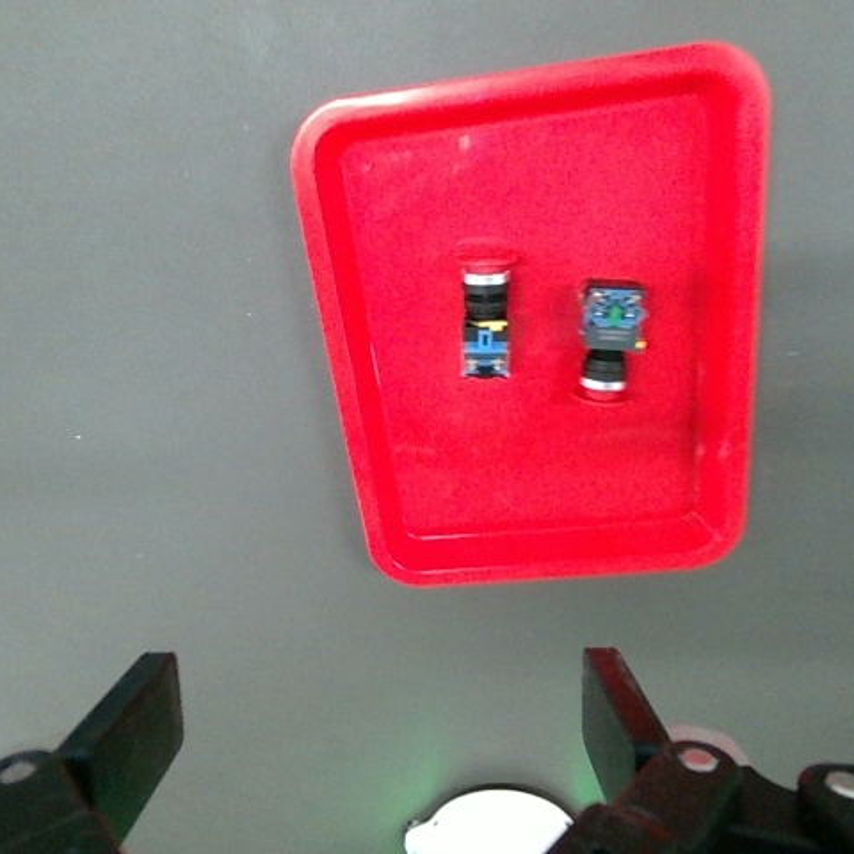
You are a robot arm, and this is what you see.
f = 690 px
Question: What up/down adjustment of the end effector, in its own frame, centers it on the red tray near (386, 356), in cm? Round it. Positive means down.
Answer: -9

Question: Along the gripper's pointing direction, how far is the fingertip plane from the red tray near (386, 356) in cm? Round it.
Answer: 32

